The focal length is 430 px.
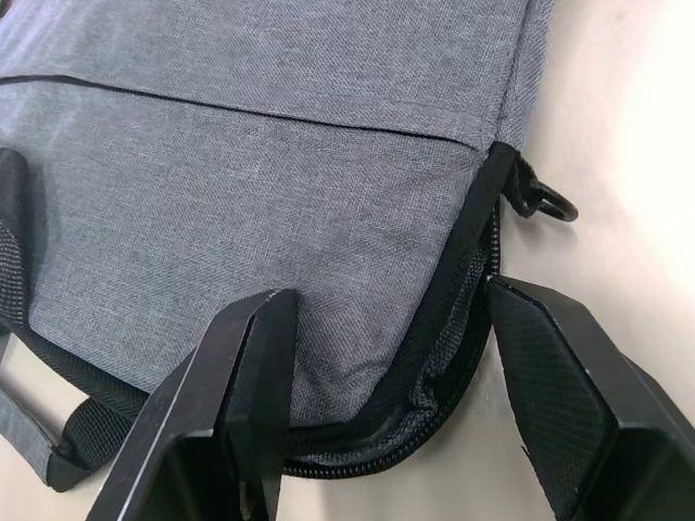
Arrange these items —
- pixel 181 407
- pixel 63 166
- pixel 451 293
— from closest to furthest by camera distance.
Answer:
pixel 181 407, pixel 451 293, pixel 63 166

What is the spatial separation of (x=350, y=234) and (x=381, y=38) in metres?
0.053

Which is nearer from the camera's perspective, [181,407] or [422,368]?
[181,407]

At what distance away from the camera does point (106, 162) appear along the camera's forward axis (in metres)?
0.128

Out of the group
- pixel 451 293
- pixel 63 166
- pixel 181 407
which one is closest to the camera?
pixel 181 407

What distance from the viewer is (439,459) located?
0.101 metres

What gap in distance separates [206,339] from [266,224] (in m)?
0.040

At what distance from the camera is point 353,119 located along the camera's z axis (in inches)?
4.24

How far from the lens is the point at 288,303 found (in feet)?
0.285

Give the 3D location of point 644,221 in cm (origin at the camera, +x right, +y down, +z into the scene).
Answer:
(7.1, -0.9, 10.1)

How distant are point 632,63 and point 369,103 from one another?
0.238 feet

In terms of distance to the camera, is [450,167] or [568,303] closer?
[568,303]

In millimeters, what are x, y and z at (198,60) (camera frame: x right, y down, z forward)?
(-47, -61, 131)

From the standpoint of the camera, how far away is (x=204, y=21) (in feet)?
0.440

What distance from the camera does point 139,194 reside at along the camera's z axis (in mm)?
119

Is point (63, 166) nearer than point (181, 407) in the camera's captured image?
No

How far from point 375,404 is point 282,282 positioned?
0.112ft

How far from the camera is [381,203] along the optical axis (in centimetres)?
10.0

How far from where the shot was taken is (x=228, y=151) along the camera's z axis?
11.5cm

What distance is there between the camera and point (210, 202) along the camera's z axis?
0.110 m

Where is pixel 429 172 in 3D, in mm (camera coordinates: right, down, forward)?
(19, -20, 99)
